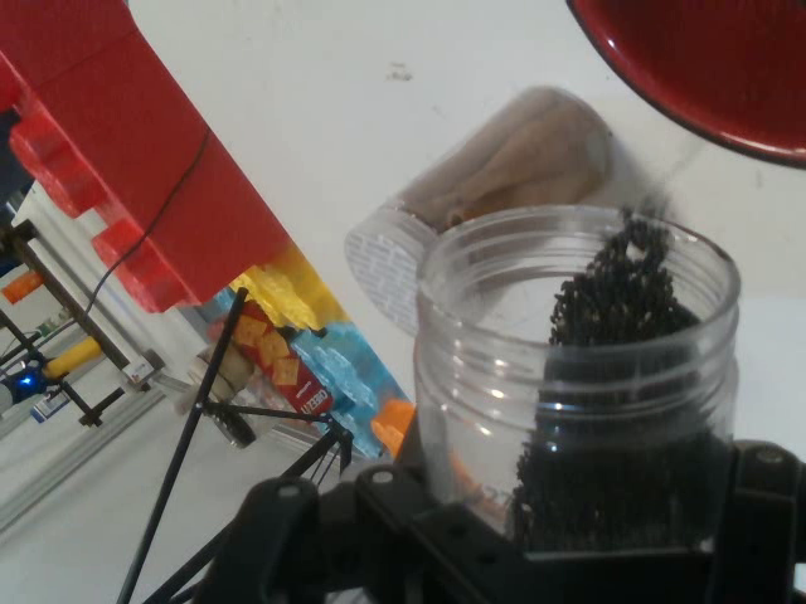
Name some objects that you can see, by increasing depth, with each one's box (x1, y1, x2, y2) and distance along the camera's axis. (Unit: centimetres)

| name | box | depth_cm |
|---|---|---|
| red bowl | [568, 0, 806, 167] | 23.5 |
| red toy brick | [0, 0, 288, 311] | 84.6 |
| red snack box | [233, 301, 334, 415] | 112.2 |

